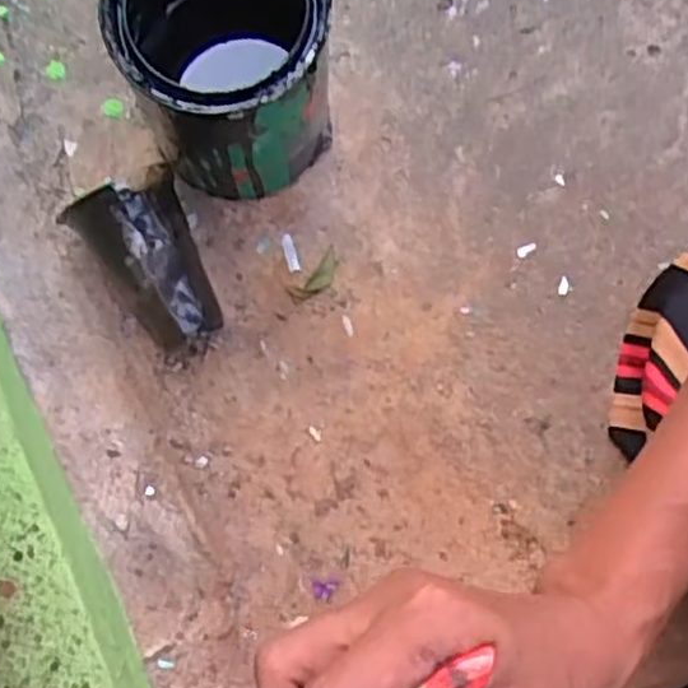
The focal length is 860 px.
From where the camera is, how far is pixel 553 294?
19.41 inches

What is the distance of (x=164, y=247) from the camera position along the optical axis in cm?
44.3

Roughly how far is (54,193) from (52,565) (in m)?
0.21

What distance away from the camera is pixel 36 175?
488mm

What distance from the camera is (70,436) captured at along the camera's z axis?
1.529 feet

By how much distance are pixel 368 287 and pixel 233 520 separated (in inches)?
5.94

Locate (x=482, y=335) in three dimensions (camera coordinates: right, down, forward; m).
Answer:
(0.078, -0.005, 0.488)

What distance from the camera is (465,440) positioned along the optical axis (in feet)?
1.58

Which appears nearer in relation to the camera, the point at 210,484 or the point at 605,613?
the point at 605,613

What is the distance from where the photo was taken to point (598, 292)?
0.49 metres

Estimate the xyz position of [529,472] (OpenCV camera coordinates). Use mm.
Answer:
(103, 71, 481)

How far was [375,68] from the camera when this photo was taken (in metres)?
0.51

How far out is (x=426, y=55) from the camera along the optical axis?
1.670 ft

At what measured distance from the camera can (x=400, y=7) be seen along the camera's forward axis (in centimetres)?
50.9

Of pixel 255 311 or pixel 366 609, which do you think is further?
pixel 255 311

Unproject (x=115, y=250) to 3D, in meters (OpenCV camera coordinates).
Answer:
(-0.119, -0.049, 0.441)

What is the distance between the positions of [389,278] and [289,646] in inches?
10.20

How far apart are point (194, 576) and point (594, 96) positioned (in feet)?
1.17

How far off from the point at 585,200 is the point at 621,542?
0.799 feet

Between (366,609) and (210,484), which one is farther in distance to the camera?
(210,484)

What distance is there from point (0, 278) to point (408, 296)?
0.750 ft
